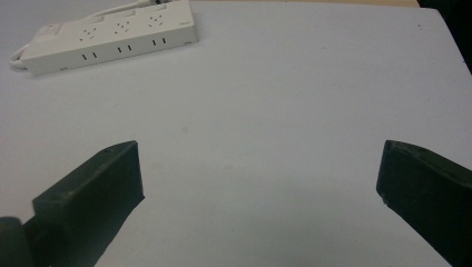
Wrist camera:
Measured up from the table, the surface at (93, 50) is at 1.9 centimeters.
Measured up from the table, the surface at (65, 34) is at 2.5 centimeters.
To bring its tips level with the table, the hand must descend 7.1 centimeters.
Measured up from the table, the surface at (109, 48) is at 1.7 centimeters.
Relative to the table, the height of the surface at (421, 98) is 0.0 centimeters.
